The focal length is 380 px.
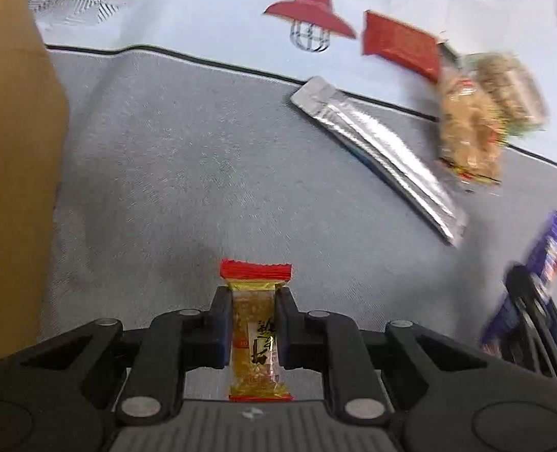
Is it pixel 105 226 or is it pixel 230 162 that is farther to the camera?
pixel 230 162

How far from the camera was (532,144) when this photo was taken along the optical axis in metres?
0.308

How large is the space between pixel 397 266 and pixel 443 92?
0.133m

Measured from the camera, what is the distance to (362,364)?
0.078m

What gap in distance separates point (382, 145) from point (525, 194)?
158 mm

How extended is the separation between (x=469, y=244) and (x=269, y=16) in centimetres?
23.4

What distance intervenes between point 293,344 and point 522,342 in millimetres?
158

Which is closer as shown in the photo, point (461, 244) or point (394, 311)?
point (394, 311)

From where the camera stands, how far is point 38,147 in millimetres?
175

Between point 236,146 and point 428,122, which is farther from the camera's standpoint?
point 428,122

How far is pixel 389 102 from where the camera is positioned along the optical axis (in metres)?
0.277

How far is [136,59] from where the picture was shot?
0.240m

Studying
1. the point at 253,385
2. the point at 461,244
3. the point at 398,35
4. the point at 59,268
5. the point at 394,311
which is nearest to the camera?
the point at 253,385

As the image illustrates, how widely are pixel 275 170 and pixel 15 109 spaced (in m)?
0.158

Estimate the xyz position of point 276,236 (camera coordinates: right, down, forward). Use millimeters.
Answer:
(-1, 7, 231)

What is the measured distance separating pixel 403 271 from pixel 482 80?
19.5cm

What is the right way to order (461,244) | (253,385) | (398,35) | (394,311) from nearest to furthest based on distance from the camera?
(253,385) → (394,311) → (461,244) → (398,35)

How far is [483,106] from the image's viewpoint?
25.1 cm

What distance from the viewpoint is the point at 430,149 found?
0.271 m

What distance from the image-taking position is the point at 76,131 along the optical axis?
219 mm

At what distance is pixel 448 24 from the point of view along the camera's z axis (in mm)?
300

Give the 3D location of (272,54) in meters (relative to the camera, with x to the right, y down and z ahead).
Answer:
(-0.003, -0.128, 0.264)

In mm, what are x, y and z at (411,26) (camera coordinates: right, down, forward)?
(122, -177, 294)
